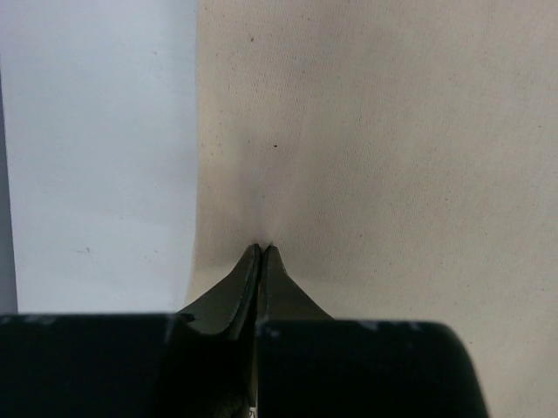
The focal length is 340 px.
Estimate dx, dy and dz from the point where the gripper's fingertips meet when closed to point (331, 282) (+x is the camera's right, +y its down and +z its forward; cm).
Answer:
(3.1, 1.6, 1.5)

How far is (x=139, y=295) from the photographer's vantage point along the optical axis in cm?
18.6

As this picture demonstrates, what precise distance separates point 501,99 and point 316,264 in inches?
3.97

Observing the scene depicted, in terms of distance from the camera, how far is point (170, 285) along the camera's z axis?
0.181m

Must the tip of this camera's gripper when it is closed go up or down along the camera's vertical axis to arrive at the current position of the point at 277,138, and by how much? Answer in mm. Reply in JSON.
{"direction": "up", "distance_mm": 48}

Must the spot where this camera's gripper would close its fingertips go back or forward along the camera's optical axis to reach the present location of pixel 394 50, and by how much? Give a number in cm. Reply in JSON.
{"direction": "back", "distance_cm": 2.0}

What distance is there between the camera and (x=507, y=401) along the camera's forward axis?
0.175m

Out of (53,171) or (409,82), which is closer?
(409,82)

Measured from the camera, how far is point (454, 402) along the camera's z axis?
2.8 cm

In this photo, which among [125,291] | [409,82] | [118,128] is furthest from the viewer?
[125,291]

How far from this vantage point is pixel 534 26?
12.1 cm

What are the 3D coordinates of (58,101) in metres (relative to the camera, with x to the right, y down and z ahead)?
(-0.100, -0.051, 0.155)

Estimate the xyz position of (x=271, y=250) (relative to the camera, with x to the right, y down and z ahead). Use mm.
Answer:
(-2, 15, 134)

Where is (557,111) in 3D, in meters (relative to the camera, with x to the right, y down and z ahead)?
(0.106, -0.039, 0.129)

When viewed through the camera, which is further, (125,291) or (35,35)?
(125,291)

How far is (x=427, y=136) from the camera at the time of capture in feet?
0.452

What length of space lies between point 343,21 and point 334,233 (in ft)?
0.283

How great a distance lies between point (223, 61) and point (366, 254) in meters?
0.104

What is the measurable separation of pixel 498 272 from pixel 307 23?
5.30 inches

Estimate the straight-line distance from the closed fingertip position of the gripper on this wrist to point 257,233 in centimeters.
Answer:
1.4

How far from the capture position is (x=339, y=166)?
0.479 ft

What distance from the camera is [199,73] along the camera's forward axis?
0.142m

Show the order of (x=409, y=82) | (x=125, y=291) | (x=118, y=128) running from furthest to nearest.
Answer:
(x=125, y=291), (x=118, y=128), (x=409, y=82)

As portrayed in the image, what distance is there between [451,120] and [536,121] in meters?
0.031

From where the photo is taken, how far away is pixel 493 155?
0.137 m

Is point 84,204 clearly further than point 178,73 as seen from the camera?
Yes
